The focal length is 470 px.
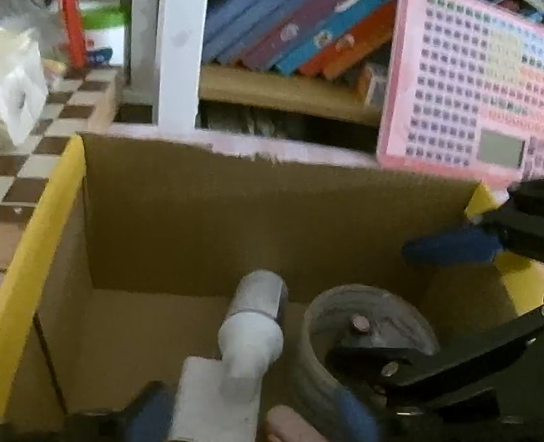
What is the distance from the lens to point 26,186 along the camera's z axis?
299 millimetres

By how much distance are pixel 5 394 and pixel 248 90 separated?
0.430m

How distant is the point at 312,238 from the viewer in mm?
281

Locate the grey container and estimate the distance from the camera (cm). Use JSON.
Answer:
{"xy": [375, 318], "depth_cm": 27.2}

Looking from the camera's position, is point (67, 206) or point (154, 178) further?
point (154, 178)

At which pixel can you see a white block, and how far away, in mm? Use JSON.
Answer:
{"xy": [216, 412], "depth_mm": 216}

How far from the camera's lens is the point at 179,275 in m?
0.295

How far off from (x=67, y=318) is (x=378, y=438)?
19.1 centimetres

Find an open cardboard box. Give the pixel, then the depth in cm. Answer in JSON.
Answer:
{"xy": [153, 215], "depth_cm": 26.3}

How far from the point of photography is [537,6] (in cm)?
48.9

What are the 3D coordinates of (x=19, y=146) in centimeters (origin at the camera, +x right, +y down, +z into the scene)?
(-20.0, -6.5, 33.4)

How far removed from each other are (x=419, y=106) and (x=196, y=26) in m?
0.247

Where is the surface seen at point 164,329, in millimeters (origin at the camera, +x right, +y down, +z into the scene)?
(-68, 68, 285)

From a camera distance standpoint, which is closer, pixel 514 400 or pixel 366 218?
pixel 514 400

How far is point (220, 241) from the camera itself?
0.913 feet

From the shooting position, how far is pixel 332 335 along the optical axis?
268 mm

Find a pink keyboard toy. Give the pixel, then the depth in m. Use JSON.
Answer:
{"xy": [497, 96], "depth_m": 0.493}

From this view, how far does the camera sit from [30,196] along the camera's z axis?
29.1cm

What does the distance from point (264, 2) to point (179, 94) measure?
14.9cm

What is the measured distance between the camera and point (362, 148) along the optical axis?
568mm

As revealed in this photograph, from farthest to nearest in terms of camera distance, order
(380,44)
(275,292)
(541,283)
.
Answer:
1. (380,44)
2. (275,292)
3. (541,283)
